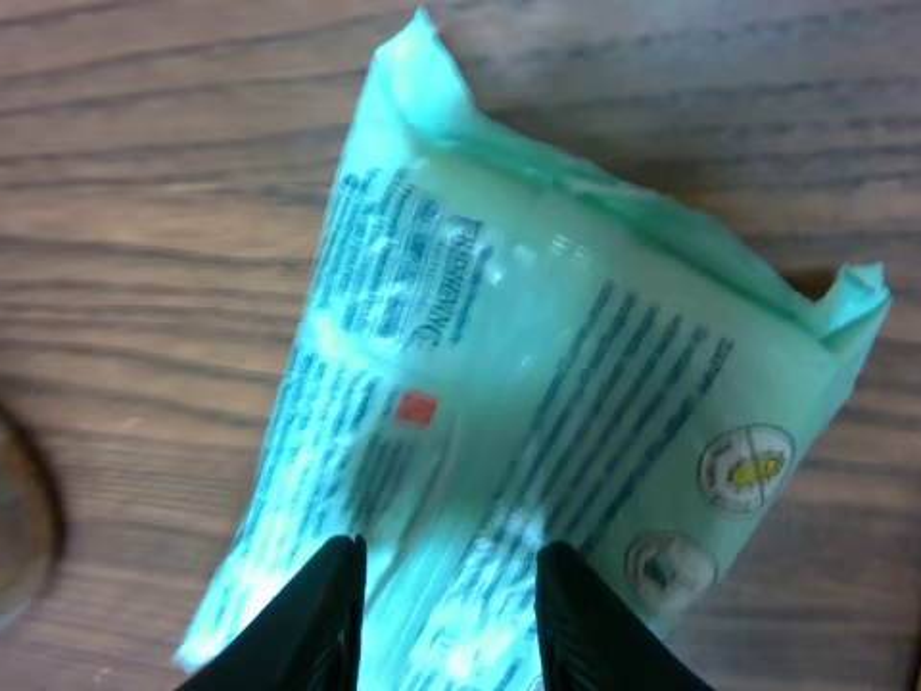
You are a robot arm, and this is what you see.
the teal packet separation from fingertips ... 3 centimetres
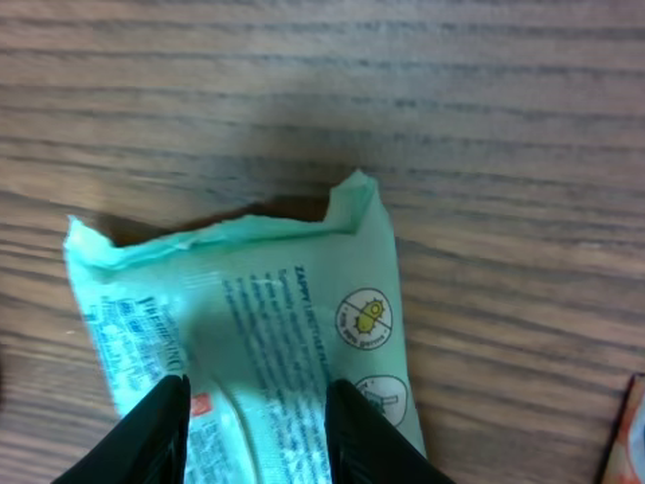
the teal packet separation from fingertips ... 2 centimetres
